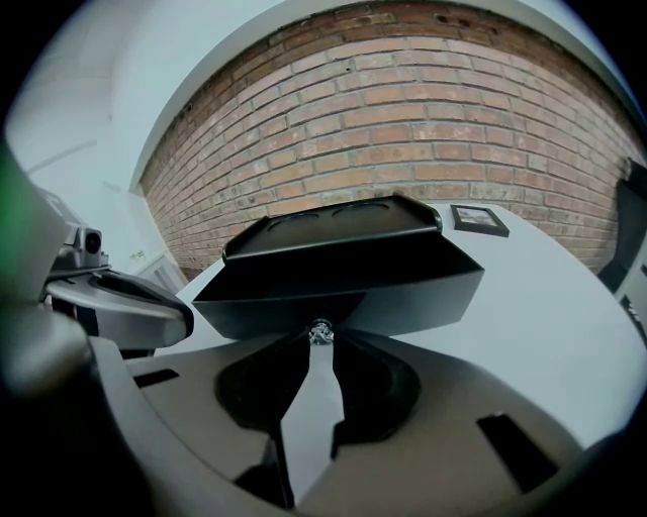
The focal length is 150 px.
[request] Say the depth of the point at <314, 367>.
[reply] roughly 11.4 cm
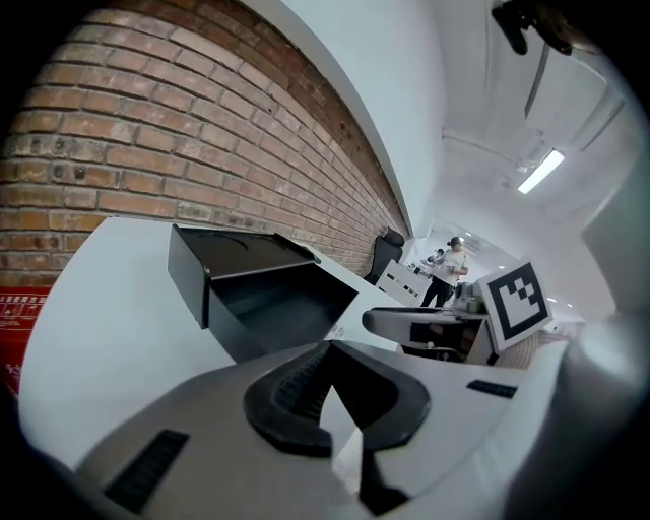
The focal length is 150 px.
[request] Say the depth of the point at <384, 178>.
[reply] roughly 112.1 cm
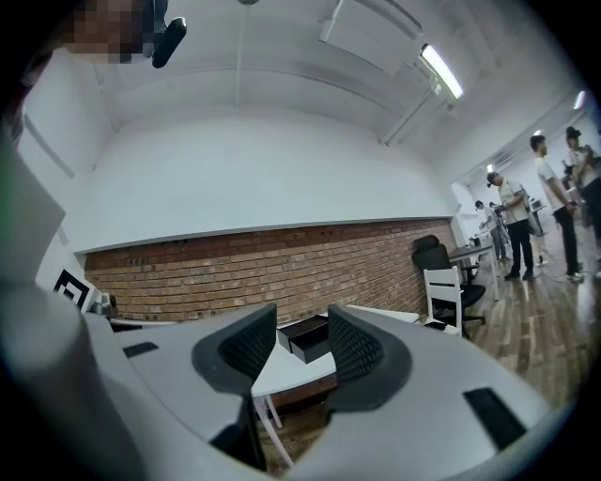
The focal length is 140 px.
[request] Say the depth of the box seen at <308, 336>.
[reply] roughly 56.6 cm
